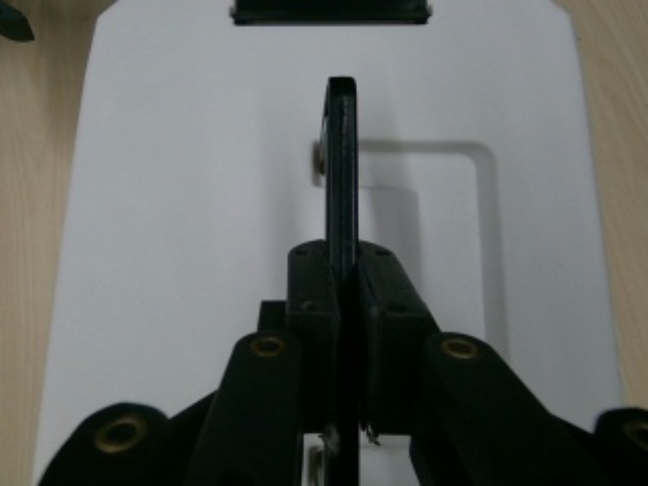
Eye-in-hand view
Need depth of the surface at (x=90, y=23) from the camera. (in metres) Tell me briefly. Measured from the camera, the surface at (x=90, y=23) is 0.330 m away.
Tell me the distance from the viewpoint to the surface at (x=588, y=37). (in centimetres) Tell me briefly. The camera is separated from the surface at (x=588, y=37) by 34.0 cm.
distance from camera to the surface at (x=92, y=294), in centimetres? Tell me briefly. The distance between the lens and the surface at (x=92, y=294) is 13.0 cm.
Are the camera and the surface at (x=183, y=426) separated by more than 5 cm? Yes
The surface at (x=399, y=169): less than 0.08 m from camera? No
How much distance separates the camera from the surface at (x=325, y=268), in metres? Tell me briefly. The camera sees the surface at (x=325, y=268) at a depth of 0.094 m.
